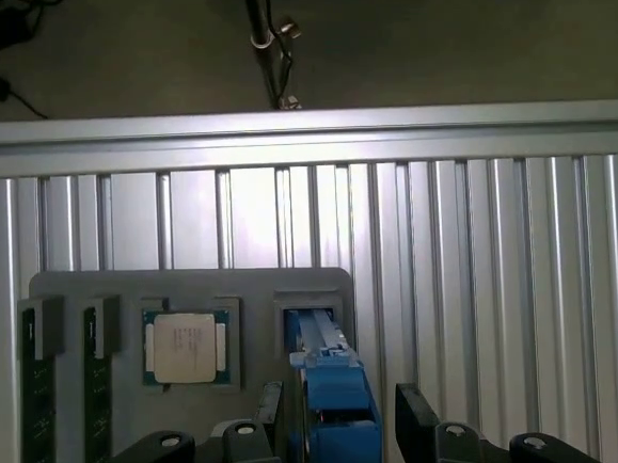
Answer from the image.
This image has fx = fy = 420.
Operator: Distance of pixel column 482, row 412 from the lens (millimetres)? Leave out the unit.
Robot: 275
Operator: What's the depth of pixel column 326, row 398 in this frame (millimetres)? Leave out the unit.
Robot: 109
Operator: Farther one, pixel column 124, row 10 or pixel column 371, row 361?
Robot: pixel column 124, row 10
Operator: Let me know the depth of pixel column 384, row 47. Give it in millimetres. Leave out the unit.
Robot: 1096
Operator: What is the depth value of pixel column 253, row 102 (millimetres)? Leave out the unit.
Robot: 1105
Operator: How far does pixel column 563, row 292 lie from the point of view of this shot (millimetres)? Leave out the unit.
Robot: 280
